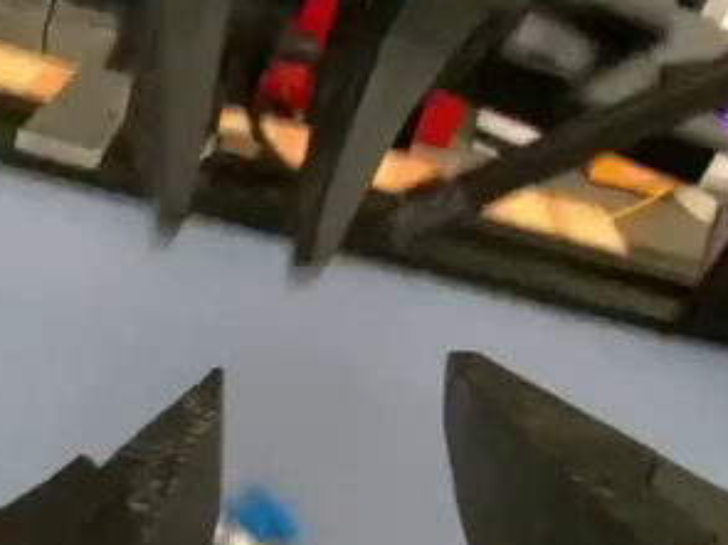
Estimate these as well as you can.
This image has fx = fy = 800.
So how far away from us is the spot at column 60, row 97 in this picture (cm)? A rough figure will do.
~50 cm.
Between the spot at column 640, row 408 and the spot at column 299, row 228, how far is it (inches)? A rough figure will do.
~13 in.
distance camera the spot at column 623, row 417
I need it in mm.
~450 mm.
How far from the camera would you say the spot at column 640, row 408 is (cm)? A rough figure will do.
~46 cm.
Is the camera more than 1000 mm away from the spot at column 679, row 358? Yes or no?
No.
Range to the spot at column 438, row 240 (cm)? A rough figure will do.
~52 cm.
